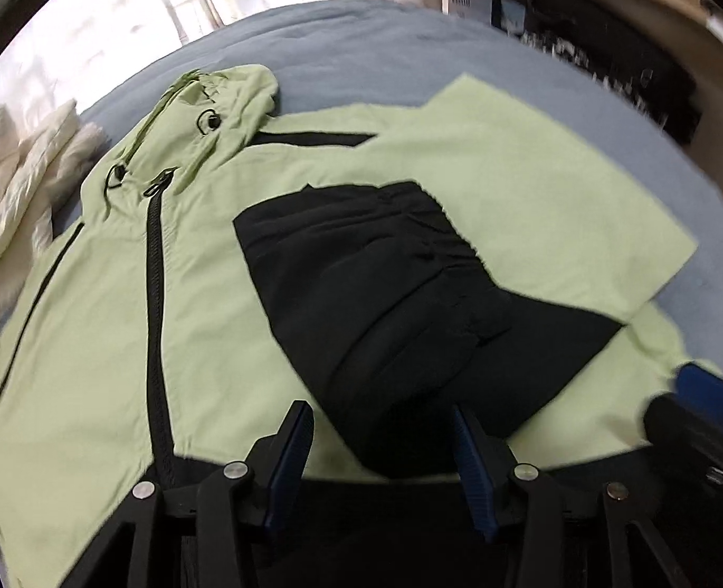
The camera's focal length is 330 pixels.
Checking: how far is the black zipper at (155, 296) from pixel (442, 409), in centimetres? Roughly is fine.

I get 18 centimeters.

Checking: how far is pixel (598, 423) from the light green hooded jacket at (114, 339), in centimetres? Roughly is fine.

I get 27 centimeters.

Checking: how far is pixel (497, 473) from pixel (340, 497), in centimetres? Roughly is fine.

I get 6 centimeters.

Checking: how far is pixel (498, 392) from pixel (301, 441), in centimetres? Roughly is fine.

I get 8 centimeters.

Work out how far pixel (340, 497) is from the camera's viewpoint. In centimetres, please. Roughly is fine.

It's 11 centimeters away.

